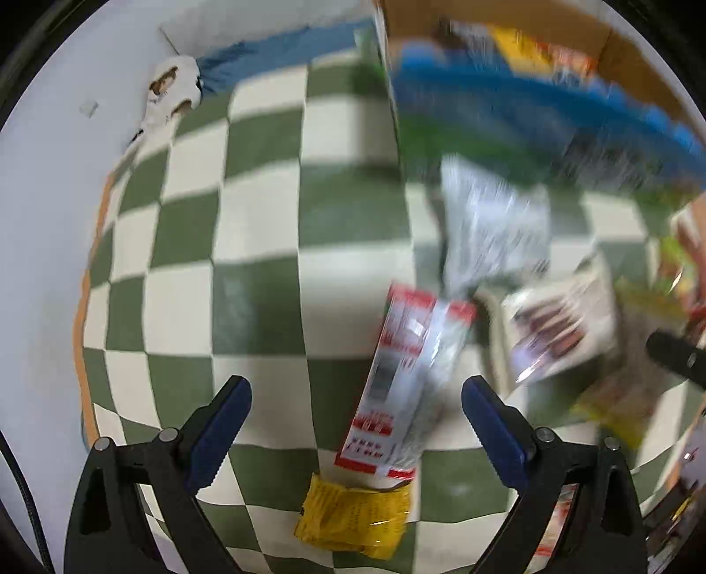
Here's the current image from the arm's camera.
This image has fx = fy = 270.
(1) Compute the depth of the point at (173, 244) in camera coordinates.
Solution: around 19.9 cm
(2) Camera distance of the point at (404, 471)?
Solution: around 15.3 cm
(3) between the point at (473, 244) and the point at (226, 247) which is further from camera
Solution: the point at (226, 247)
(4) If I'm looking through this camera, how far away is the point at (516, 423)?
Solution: around 6.9 cm
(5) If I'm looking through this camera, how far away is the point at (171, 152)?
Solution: around 21.0 cm
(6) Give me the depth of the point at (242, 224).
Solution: around 19.0 cm
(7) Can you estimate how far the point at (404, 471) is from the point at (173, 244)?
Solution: around 25.7 cm
